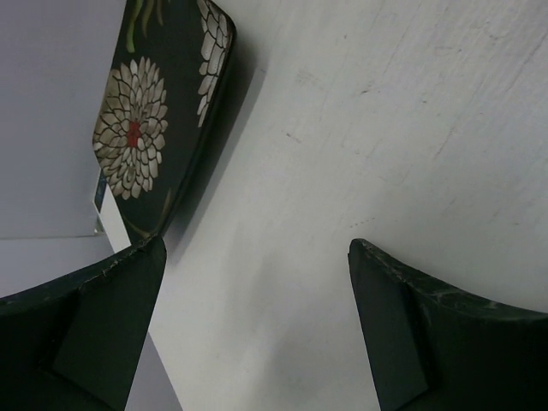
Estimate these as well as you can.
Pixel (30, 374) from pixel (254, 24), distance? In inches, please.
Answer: 8.3 inches
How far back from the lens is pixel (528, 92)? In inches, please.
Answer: 4.2 inches
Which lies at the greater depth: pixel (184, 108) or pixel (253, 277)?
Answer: pixel (184, 108)
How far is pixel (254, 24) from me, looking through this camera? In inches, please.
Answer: 8.3 inches
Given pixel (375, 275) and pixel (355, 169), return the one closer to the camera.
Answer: pixel (375, 275)
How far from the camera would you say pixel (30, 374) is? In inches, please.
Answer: 2.7 inches
